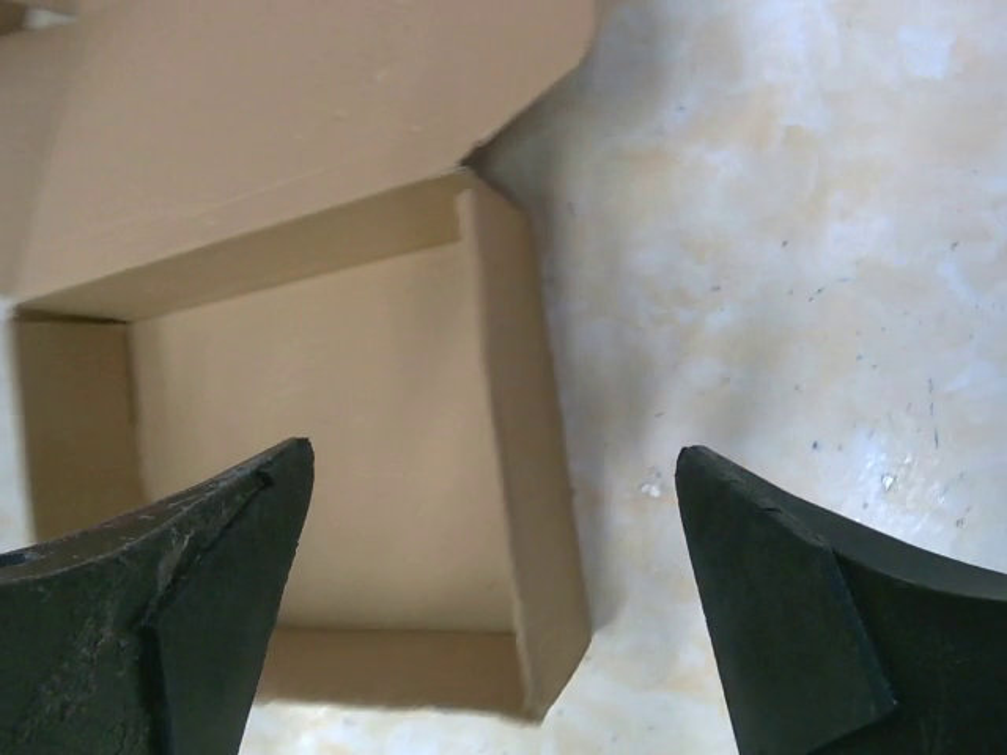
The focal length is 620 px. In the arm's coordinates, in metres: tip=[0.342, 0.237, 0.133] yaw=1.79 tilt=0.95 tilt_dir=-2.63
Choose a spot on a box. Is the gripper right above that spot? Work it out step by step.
Box: pixel (263, 258)
Going straight down, the gripper lands at: (594, 436)
Gap right in the image ≈ -0.142 m
Gap up in the image ≈ 0.078 m
Image right, in the arm's axes = (cos(yaw), sin(yaw)) = (cos(1.79), sin(1.79)) = (-0.217, 0.976)
Image up, in the arm's axes = (-sin(yaw), cos(yaw)) = (-0.976, -0.217)
Move = gap right × image right + gap up × image up = -0.142 × (-0.217, 0.976) + 0.078 × (-0.976, -0.217) = (-0.045, -0.156) m
Goal = tip + move = (0.342, 0.237) + (-0.045, -0.156) = (0.297, 0.081) m
Length of the move = √((-0.045)² + (-0.156)²) = 0.162 m
Lined up (within 0.02 m)? 0.162 ≥ 0.02, so no
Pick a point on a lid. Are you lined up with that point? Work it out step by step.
Lid: pixel (148, 132)
Going straight down, the gripper lands at: (594, 436)
Gap right in the image ≈ -0.208 m
Gap up in the image ≈ 0.143 m
Image right, in the arm's axes = (cos(yaw), sin(yaw)) = (cos(1.79), sin(1.79)) = (-0.217, 0.976)
Image up, in the arm's axes = (-sin(yaw), cos(yaw)) = (-0.976, -0.217)
Move = gap right × image right + gap up × image up = -0.208 × (-0.217, 0.976) + 0.143 × (-0.976, -0.217) = (-0.094, -0.234) m
Goal = tip + move = (0.342, 0.237) + (-0.094, -0.234) = (0.248, 0.003) m
Length of the move = √((-0.094)² + (-0.234)²) = 0.252 m
Lined up (within 0.02 m)? 0.252 ≥ 0.02, so no
